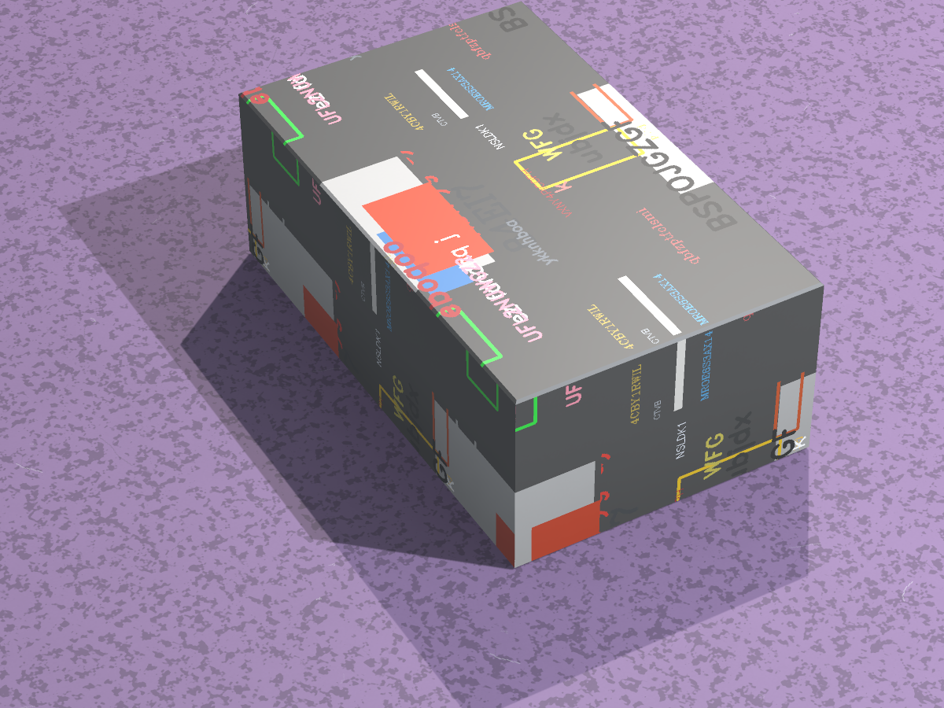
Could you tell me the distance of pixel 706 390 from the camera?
2.667ft

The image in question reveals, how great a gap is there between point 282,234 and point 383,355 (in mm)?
65

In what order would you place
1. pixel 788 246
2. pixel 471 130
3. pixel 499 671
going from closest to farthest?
pixel 499 671 < pixel 471 130 < pixel 788 246

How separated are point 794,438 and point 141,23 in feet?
1.02

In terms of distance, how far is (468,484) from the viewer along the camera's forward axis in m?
0.82

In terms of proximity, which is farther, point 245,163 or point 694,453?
point 245,163

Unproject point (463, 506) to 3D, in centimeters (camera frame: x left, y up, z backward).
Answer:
(0.2, -4.4, -83.3)

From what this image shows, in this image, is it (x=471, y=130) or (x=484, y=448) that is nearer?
(x=484, y=448)

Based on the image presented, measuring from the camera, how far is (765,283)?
812mm

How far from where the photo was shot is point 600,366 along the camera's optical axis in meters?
0.79

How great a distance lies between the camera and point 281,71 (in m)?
1.00

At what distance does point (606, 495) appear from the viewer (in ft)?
2.68

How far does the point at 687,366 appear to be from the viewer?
2.633 feet

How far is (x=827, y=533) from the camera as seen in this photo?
2.708 feet

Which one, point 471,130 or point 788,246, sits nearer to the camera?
point 471,130

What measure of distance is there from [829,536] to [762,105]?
211 millimetres

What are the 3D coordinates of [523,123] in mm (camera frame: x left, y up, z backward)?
(-16, 69, -871)

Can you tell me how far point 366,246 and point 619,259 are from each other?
73mm

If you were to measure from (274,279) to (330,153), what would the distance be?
6.7 cm

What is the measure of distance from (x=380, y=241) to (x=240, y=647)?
0.12m

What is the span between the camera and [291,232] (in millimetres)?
884

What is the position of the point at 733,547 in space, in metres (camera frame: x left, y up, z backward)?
(-0.074, -0.055, -0.822)

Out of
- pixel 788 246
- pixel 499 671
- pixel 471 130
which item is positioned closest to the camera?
pixel 499 671
